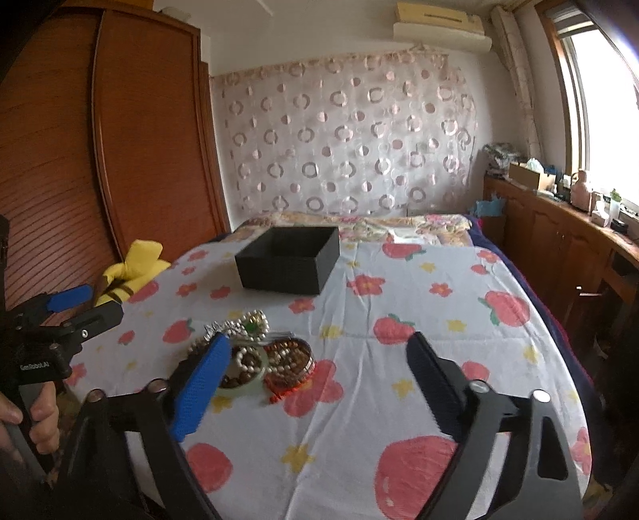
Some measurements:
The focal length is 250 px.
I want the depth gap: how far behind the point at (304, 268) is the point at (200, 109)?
745 millimetres
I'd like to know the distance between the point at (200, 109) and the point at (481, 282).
1504 millimetres
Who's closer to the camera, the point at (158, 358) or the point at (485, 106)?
the point at (158, 358)
